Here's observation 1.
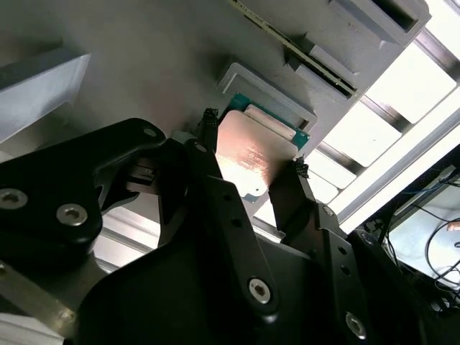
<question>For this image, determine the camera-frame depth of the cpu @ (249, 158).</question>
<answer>5.8 inches or so.</answer>
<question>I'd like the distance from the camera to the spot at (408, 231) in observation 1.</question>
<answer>About 46.9 inches.</answer>
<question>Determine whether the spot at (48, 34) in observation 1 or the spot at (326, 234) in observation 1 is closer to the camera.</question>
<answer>The spot at (326, 234) in observation 1 sits closer.</answer>
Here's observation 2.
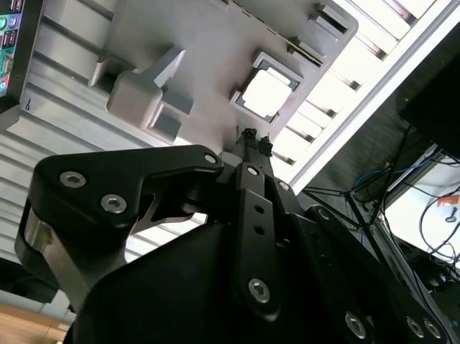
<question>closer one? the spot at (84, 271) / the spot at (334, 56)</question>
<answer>The spot at (84, 271).</answer>
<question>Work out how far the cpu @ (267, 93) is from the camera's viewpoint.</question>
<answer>I'd say 12.1 inches.</answer>
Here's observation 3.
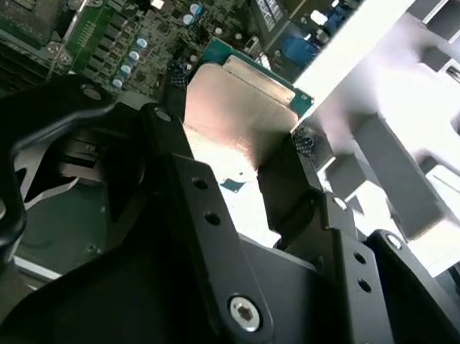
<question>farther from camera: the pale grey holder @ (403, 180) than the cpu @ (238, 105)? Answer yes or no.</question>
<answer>Yes</answer>
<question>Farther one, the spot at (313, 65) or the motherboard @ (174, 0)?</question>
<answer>I think the motherboard @ (174, 0).</answer>
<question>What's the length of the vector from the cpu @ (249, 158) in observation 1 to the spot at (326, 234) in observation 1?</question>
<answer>Just about 2.4 inches.</answer>
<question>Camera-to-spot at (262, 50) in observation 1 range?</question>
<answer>Estimated at 6.0 inches.</answer>
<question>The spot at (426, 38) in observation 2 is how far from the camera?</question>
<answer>Looks like 11.6 inches.</answer>
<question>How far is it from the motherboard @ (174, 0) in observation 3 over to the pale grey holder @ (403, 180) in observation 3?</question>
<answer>It comes to 8.5 inches.</answer>
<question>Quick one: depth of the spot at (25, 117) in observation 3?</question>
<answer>I'd estimate 3.3 inches.</answer>
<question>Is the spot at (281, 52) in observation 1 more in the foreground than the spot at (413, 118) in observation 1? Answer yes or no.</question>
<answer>Yes</answer>
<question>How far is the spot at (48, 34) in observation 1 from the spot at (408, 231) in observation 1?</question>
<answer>About 54.6 inches apart.</answer>
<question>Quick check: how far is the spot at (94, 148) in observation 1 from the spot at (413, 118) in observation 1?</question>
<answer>7.3 inches or so.</answer>
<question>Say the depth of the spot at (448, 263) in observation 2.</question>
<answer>60.8 inches.</answer>
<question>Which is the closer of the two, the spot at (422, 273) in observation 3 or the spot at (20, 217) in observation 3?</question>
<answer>The nearer one is the spot at (20, 217) in observation 3.</answer>
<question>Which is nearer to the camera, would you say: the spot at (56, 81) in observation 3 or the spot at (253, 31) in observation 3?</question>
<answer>Closer: the spot at (56, 81) in observation 3</answer>
